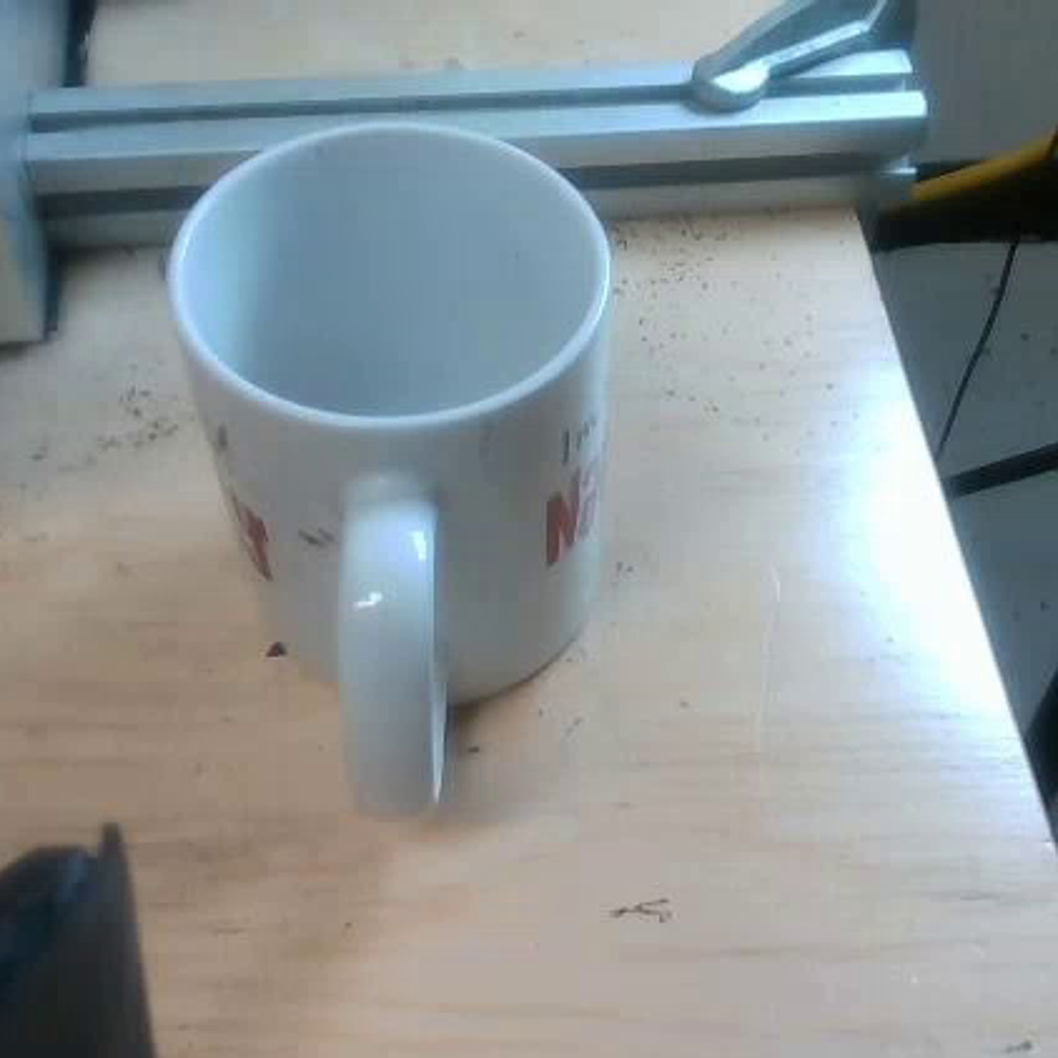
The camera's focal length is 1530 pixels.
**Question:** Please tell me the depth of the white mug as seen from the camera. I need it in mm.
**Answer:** The photo places the white mug at a depth of 359 mm.

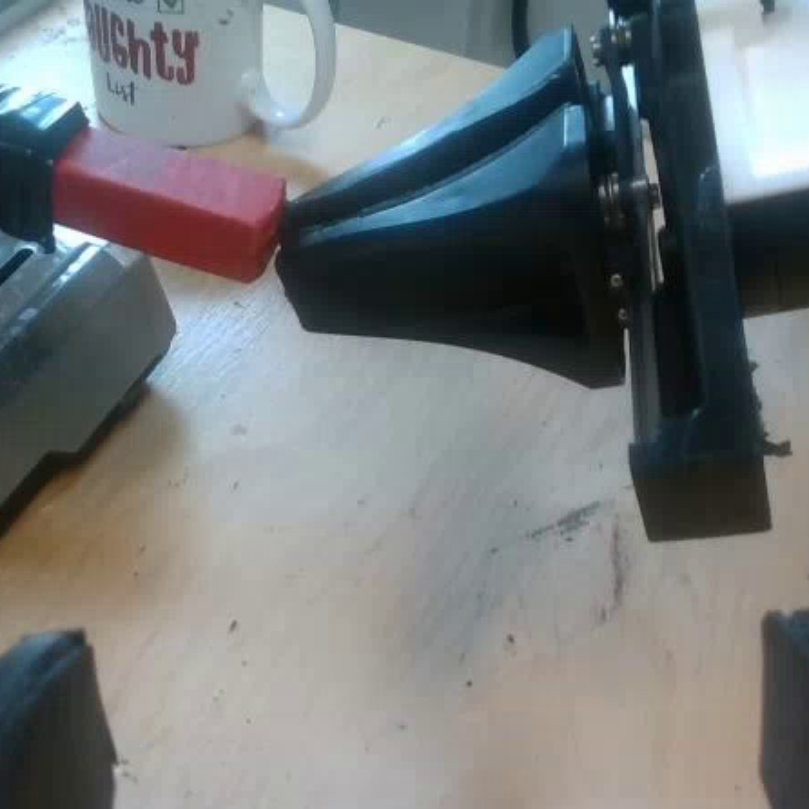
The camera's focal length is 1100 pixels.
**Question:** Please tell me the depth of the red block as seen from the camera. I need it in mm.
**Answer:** The photo places the red block at a depth of 227 mm.

